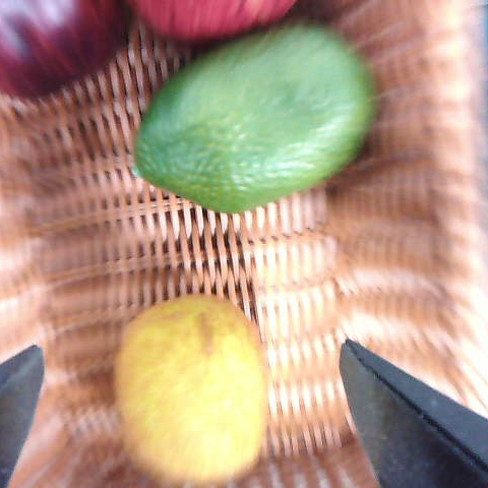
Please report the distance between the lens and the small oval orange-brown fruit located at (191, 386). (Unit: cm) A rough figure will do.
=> 16 cm, roughly.
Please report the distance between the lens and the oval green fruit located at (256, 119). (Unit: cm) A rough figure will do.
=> 14 cm, roughly.
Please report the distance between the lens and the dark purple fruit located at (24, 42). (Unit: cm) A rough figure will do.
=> 15 cm, roughly.
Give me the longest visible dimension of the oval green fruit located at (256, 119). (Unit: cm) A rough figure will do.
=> About 8 cm.
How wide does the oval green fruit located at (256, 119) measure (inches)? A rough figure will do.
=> Roughly 2 in.
